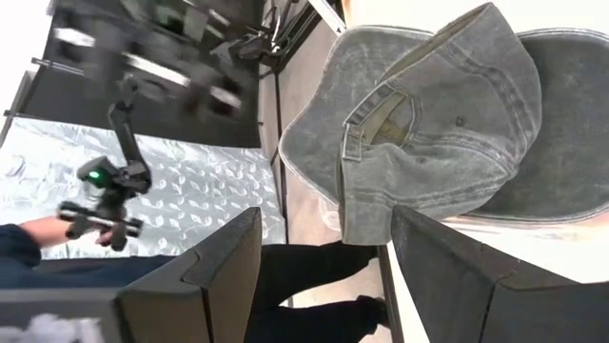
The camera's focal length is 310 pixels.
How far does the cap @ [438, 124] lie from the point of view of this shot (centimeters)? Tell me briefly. From the lens, the cap @ [438, 124] is about 19.7 cm away.
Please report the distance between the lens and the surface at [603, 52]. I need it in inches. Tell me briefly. From the lens, the surface at [603, 52] is about 8.2 in away.
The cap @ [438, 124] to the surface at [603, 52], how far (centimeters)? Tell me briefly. A straight line from the cap @ [438, 124] to the surface at [603, 52] would be 12.8 cm long.
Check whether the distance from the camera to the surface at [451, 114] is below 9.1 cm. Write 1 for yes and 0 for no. 0
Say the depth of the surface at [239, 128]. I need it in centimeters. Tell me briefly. Relative to the camera, the surface at [239, 128] sits at a depth of 280.7 cm.
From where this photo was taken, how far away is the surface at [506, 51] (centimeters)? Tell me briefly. From the viewpoint of this photo, the surface at [506, 51] is 17.3 cm away.
